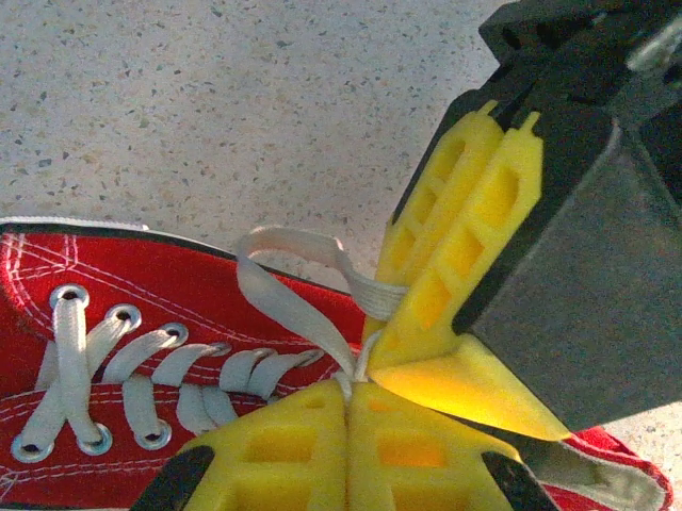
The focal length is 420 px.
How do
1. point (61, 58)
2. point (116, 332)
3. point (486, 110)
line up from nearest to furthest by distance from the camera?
point (486, 110) → point (116, 332) → point (61, 58)

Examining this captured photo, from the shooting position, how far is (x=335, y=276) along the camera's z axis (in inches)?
7.05

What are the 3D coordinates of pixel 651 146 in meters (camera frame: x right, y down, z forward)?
(0.048, -0.017, 0.063)

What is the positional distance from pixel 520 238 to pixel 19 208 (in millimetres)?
178

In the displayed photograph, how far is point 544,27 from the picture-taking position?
86mm

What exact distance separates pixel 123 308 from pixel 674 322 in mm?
135

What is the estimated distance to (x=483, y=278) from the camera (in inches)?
2.67

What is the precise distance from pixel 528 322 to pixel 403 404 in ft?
0.09

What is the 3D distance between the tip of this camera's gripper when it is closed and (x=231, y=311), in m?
0.06

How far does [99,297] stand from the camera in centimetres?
12.5

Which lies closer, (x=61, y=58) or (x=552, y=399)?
(x=552, y=399)

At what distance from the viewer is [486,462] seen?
2.37 inches

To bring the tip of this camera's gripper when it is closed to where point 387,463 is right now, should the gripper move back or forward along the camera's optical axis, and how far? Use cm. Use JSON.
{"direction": "back", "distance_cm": 2.1}

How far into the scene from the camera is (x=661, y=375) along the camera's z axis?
7.4cm

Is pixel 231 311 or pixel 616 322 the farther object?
pixel 231 311

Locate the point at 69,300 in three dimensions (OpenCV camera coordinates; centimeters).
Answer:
(-7.9, 1.3, 12.0)

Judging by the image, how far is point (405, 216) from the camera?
106mm

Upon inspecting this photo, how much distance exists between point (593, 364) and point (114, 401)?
0.383 feet

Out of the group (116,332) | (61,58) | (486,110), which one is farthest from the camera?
(61,58)

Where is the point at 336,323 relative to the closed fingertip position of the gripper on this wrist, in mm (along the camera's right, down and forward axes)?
(-3, -11, 49)

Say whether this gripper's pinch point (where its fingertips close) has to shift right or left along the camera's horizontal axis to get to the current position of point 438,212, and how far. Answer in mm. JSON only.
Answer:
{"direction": "right", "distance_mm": 20}

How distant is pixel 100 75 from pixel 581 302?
7.61 inches

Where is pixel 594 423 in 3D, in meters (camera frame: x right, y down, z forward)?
(0.048, 0.032, 0.078)

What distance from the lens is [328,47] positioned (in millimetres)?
196

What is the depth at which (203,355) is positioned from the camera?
0.12 meters

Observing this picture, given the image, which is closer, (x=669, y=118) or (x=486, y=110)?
(x=669, y=118)
